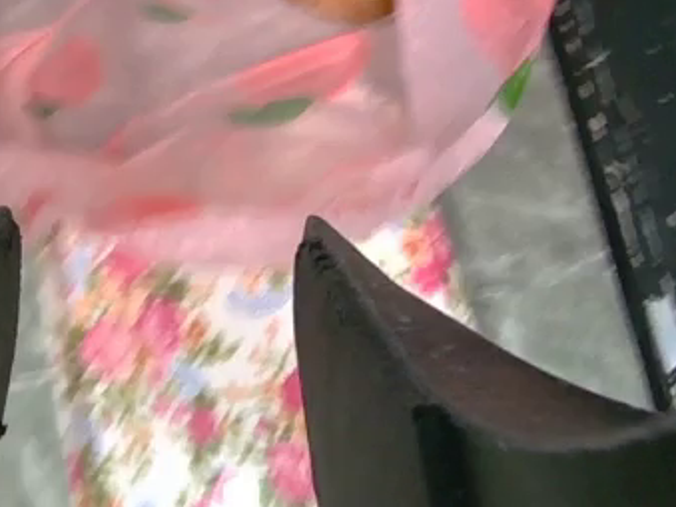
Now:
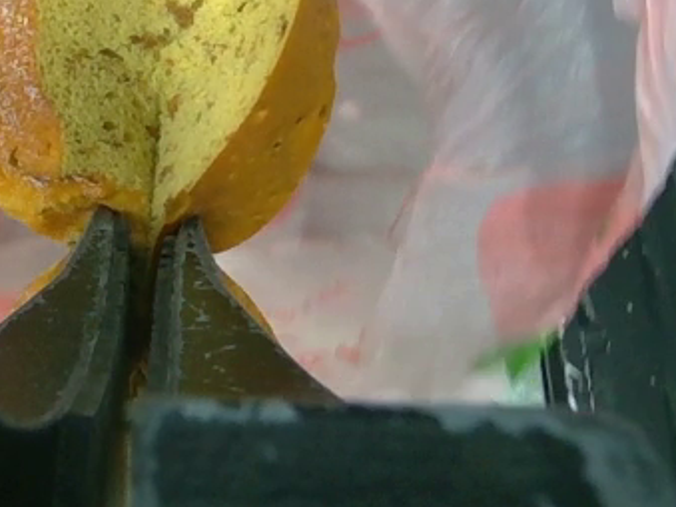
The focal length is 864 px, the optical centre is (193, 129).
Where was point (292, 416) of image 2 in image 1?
on the gripper
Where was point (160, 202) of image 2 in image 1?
moved
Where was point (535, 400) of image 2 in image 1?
[580, 201]
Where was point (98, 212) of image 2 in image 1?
moved
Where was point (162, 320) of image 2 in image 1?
on the gripper
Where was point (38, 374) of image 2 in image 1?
on the gripper
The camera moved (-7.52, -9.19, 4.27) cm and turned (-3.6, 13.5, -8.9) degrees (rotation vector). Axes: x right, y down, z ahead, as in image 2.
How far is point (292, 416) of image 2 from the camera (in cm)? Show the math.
Match in image 1: it moves with the camera, so can't triangulate
Depth ≈ 3.4 cm
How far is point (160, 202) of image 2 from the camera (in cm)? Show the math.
Match in image 1: it moved, so can't triangulate
Depth ≈ 12.8 cm
